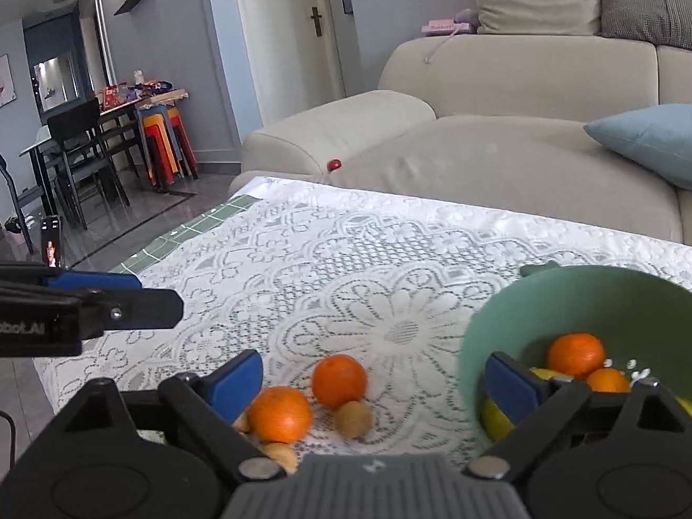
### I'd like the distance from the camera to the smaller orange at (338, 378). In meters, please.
About 0.280 meters

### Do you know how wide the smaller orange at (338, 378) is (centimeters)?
About 4.3 centimeters

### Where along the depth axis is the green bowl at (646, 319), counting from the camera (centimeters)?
About 24.4 centimeters

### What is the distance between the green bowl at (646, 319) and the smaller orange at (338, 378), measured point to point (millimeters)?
About 240 millimeters

